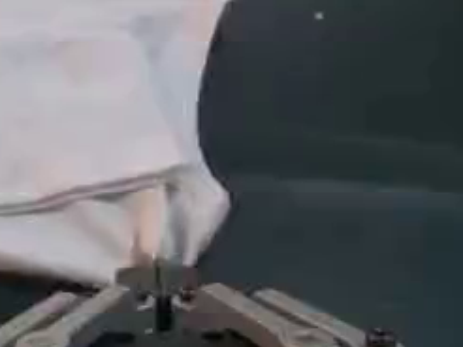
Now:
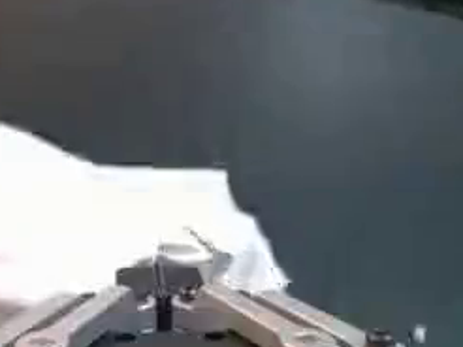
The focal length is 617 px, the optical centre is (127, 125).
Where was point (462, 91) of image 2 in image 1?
out of view
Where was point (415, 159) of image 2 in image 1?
out of view
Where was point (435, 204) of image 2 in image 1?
out of view
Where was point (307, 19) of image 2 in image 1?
out of view
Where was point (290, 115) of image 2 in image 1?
out of view
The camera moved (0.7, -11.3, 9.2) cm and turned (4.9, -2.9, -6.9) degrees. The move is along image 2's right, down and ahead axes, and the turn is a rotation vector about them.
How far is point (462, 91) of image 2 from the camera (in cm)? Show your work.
Same point in image 1: out of view, so can't triangulate
Depth by eye: about 42.1 cm
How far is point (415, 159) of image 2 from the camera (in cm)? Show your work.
Same point in image 1: out of view, so can't triangulate
Depth by eye: about 36.2 cm
